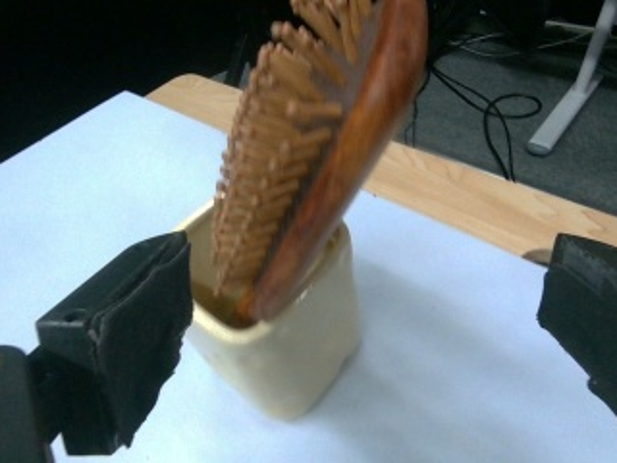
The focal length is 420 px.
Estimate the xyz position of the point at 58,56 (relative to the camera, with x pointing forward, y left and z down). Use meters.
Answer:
(1.057, 0.620, -0.434)

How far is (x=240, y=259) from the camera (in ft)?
0.473

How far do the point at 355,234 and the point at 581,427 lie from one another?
0.195 meters

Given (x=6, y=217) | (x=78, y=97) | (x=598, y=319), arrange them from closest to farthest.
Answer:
(x=598, y=319) < (x=6, y=217) < (x=78, y=97)

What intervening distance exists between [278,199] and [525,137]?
54.83 inches

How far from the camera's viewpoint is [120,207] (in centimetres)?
41.1

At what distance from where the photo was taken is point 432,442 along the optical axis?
0.766 feet

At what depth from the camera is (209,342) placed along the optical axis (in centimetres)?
19.1

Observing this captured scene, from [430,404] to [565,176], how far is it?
3.805ft

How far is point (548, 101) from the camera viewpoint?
1393 millimetres

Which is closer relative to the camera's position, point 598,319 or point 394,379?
point 598,319

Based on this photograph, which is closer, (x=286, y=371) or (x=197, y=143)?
(x=286, y=371)

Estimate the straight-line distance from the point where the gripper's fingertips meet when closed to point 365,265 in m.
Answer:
0.214

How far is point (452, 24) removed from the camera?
5.422ft

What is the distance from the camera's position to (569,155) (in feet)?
3.981

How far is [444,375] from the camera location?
258 mm

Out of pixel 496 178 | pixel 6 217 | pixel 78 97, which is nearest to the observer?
pixel 496 178

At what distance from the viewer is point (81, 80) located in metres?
1.119

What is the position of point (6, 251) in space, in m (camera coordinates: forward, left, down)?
(0.392, 0.277, 0.019)

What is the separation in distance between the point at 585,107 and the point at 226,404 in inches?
60.87

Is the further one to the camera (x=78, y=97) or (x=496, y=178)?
(x=78, y=97)

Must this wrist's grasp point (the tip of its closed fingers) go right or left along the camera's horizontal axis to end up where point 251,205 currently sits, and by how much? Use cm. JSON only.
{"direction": "left", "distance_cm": 3.0}

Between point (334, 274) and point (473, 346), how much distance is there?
0.127m

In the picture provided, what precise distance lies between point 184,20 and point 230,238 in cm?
135.5

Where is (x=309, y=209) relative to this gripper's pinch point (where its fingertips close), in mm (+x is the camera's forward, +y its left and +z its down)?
(2, 12, -12)

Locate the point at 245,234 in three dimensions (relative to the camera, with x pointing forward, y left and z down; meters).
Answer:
(0.134, 0.020, 0.001)

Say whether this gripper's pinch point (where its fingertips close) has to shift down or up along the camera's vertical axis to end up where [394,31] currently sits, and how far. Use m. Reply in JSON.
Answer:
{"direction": "up", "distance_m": 0.050}
